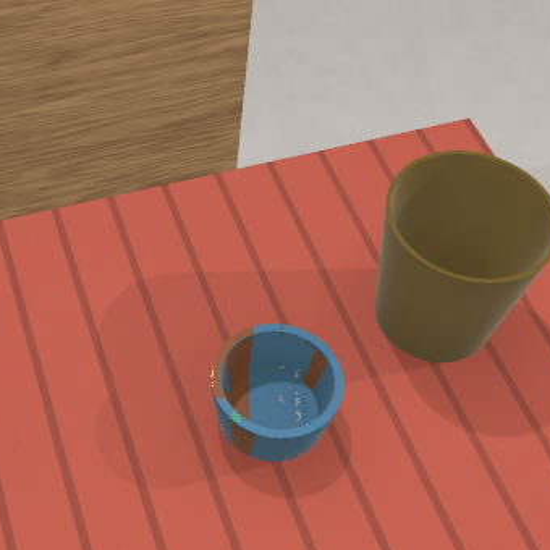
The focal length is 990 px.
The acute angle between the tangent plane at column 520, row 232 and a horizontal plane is 83°.
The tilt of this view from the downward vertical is 38°.
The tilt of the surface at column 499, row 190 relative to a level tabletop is 83°.
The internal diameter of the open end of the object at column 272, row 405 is 5 centimetres.
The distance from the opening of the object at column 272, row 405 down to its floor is 3 centimetres.
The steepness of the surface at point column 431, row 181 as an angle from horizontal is 84°.
